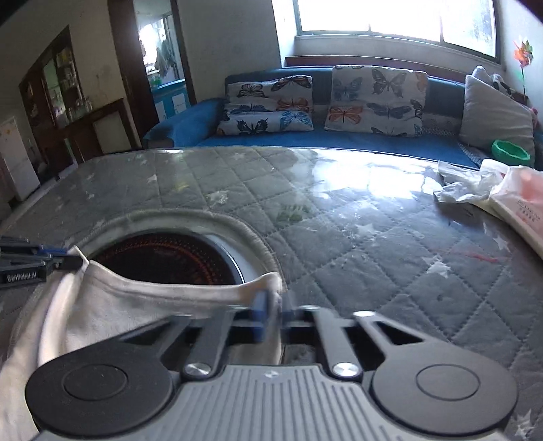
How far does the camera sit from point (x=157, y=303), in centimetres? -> I'd say 18.1 centimetres.
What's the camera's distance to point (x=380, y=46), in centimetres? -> Around 157.7 centimetres.
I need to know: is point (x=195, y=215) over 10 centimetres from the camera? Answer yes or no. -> Yes.
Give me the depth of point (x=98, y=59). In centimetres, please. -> It's 173.6 centimetres away.
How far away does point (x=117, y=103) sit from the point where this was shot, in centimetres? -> Its depth is about 203.8 centimetres.
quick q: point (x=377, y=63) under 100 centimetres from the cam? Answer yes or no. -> No.
